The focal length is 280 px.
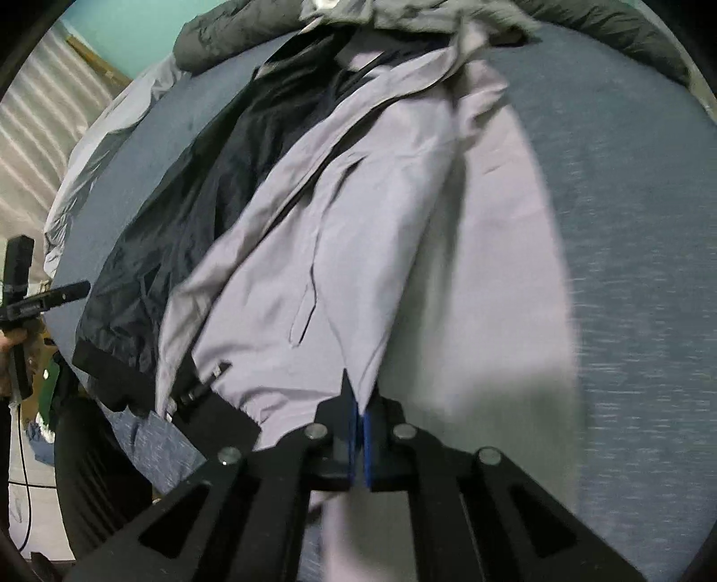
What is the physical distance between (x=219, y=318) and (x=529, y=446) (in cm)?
23.2

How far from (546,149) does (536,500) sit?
0.928 ft

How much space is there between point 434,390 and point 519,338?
0.07 m

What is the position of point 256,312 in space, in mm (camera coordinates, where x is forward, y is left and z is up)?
(179, 70, -6)

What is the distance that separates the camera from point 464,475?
65mm

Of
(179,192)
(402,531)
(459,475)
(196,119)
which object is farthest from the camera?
(196,119)

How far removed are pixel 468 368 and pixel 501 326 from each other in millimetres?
35

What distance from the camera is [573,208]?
16.9cm

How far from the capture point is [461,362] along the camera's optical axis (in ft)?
0.53

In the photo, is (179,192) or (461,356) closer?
(461,356)

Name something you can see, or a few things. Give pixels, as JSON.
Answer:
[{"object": "black hem band", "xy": [210, 416]}]

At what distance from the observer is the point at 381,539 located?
12.6 cm

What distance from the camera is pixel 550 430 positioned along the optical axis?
0.13 meters

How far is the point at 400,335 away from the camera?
0.17 m

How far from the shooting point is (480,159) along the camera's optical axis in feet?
0.66

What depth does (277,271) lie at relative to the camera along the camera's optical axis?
0.602 ft

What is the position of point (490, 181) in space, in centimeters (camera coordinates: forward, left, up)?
(19.3, -10.8, 10.1)

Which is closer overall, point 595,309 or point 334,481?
point 334,481
